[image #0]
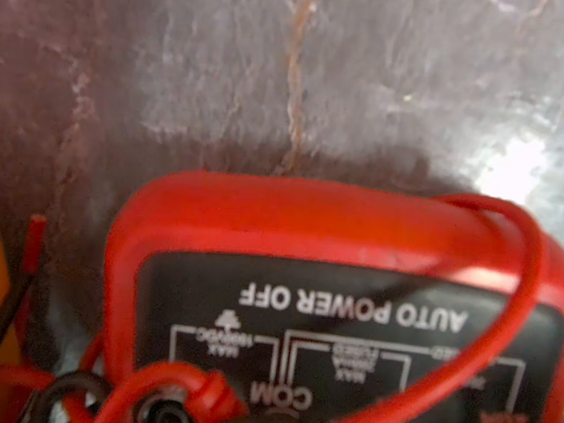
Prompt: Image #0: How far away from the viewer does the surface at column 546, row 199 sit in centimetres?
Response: 9.0 cm.

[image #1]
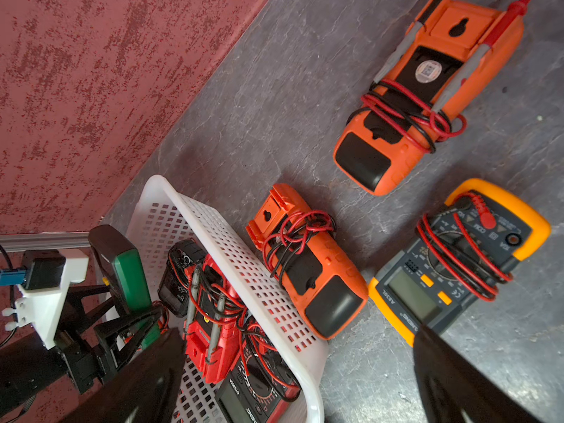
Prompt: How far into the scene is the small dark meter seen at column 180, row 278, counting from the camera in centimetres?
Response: 38.9 cm.

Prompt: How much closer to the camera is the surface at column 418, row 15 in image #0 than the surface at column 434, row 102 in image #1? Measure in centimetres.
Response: 11.1 cm.

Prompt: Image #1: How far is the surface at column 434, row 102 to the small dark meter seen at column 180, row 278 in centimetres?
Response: 39.8 cm.

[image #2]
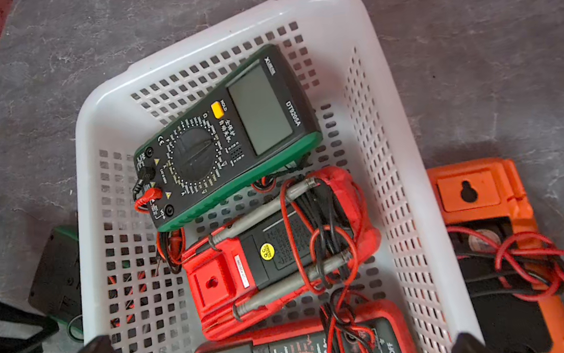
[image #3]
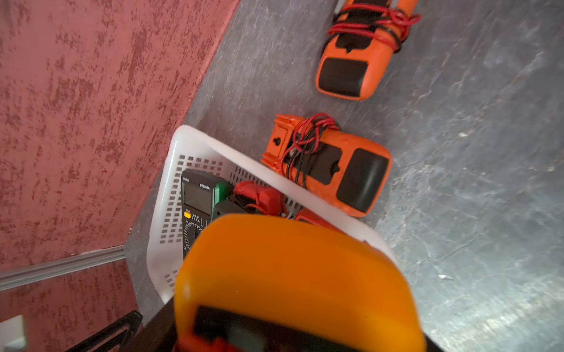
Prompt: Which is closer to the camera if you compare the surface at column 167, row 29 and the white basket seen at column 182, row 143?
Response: The white basket seen at column 182, row 143.

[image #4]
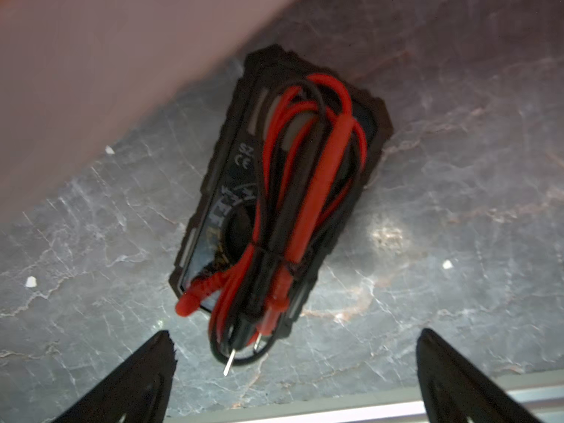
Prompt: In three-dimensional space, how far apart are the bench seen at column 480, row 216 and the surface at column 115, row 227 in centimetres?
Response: 20.4 cm.

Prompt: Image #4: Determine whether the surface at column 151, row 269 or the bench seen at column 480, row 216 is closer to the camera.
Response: The bench seen at column 480, row 216.

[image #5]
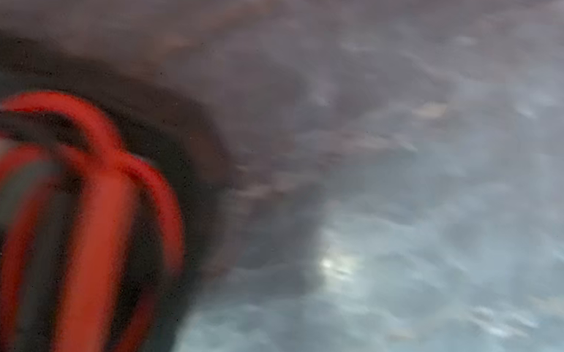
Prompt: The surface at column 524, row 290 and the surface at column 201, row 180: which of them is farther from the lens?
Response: The surface at column 524, row 290.

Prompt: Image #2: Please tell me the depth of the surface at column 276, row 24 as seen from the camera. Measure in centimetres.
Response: 27.1 cm.

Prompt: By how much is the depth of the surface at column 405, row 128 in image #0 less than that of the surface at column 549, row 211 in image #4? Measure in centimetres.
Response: 3.6 cm.

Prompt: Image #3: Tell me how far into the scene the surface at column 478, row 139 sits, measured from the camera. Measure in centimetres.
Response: 19.6 cm.

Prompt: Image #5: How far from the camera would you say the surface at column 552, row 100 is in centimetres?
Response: 12.9 cm.

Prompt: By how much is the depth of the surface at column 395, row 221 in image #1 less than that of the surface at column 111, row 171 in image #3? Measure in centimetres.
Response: 26.2 cm.

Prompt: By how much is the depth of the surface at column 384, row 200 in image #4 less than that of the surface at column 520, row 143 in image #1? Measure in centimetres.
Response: 6.2 cm.

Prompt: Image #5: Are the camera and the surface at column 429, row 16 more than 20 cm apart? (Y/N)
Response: N.

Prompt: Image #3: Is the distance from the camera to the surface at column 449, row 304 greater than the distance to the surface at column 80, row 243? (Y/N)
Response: N.

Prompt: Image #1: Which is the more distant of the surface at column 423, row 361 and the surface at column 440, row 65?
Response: The surface at column 440, row 65.

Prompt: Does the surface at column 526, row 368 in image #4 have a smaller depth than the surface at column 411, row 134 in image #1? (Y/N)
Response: Y.

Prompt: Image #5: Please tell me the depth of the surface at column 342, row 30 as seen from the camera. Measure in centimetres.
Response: 11.5 cm.

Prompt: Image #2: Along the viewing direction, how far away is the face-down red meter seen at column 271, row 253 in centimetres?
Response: 28.1 cm.

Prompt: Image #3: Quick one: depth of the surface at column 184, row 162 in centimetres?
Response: 34.2 cm.

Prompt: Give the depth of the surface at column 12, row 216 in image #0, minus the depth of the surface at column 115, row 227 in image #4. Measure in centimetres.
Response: -4.9 cm.

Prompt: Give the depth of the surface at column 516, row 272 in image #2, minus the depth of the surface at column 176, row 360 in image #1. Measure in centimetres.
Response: 13.8 cm.

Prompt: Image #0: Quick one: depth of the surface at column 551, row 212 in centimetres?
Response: 9.1 cm.

